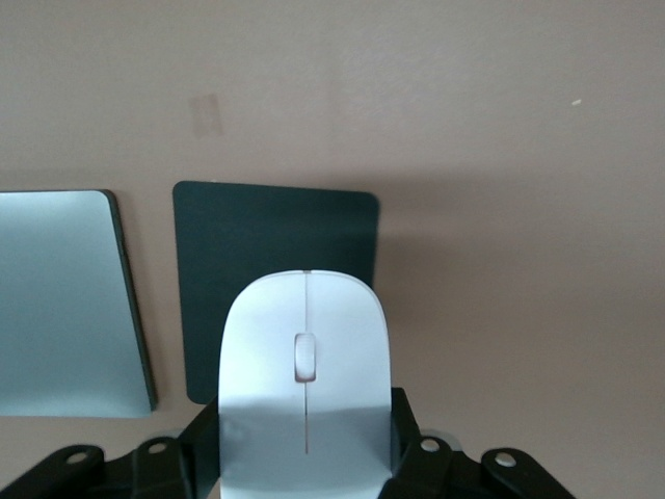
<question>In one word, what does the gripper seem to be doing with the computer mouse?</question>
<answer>Grasping</answer>
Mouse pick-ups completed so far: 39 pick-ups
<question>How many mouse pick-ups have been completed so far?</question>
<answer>39 pick-ups have been completed so far.</answer>
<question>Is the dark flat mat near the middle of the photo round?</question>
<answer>No, it isn't</answer>
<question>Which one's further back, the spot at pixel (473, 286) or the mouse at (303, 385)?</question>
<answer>the spot at pixel (473, 286)</answer>
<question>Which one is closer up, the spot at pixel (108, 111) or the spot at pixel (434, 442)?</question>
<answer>the spot at pixel (434, 442)</answer>
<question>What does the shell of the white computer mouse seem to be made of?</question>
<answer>Smooth plastic</answer>
